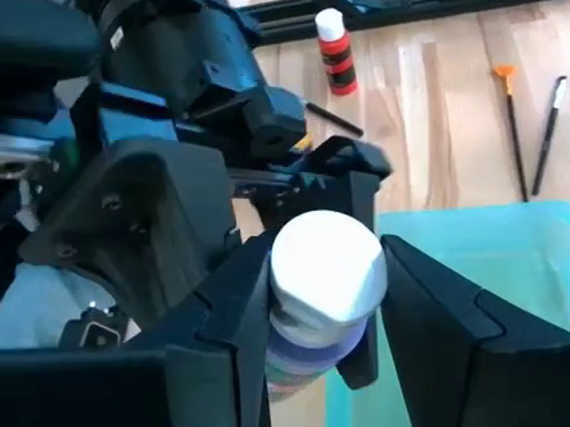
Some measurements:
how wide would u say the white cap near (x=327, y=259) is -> I'd estimate 2.7 centimeters.
